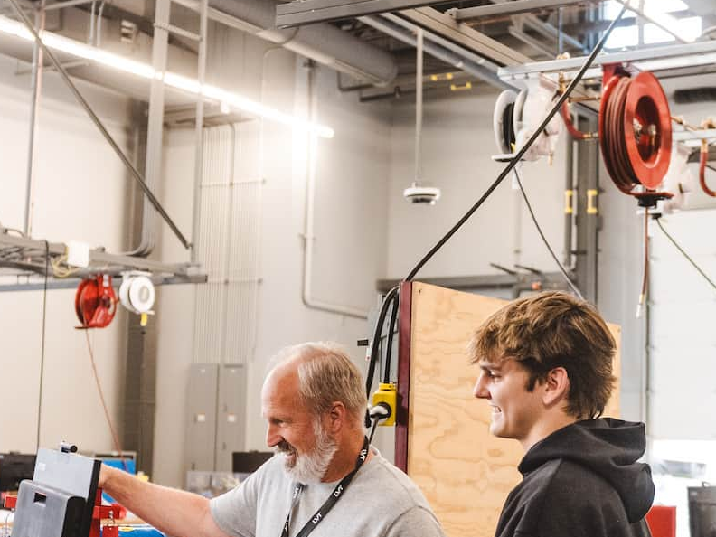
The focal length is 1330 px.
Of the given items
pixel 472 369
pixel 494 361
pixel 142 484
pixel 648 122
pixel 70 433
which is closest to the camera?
pixel 494 361

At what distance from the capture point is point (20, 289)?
40.1 ft

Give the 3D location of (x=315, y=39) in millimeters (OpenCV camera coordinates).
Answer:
(-464, -2458, 14308)

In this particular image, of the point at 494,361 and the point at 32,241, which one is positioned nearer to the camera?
the point at 494,361

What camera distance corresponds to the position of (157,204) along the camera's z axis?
996 cm

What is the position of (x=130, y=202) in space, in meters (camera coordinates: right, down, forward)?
(-2.81, -0.81, 16.33)

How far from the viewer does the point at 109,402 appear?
630 inches

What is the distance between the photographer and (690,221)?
1566 cm

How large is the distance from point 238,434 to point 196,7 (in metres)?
5.62

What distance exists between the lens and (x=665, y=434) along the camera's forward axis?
15.5 meters

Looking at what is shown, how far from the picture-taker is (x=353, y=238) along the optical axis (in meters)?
17.0

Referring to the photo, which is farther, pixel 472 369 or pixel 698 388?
pixel 698 388

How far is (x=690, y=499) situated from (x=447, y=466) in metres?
2.85

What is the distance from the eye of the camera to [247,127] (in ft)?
53.1

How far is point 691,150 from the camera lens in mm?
8153

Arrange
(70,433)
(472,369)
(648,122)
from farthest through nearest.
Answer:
1. (70,433)
2. (648,122)
3. (472,369)

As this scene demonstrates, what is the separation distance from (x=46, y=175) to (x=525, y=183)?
18.7ft

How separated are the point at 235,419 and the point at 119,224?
2876mm

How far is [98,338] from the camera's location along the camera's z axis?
16.0 metres

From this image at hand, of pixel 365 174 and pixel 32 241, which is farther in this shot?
pixel 365 174

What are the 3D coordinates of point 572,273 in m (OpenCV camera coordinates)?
(2.50, 0.06, 15.69)

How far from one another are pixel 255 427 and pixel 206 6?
232 inches

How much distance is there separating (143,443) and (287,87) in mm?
4616
